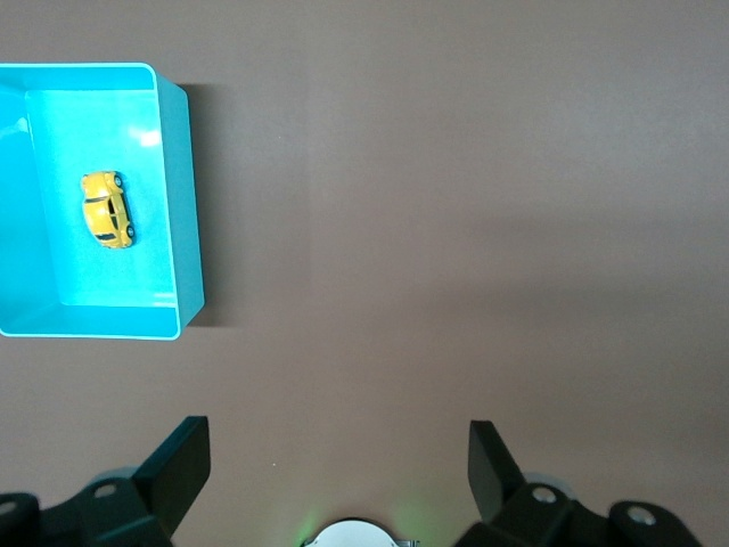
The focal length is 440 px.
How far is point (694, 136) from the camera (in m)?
0.562
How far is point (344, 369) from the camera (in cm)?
66.0
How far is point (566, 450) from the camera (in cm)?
67.8
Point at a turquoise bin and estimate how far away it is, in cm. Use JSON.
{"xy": [74, 120], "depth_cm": 59.2}
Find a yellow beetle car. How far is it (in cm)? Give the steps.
Position in the image: (105, 207)
Opposite edges: (97, 172), (115, 247)
Size in pixels = √((115 − 97)² + (247 − 172)²) = 77 px
Actual size ≈ 10.2 cm
Distance from the camera = focal length × actual size / size in pixels = 440 × 10.2 / 77 = 58.3 cm
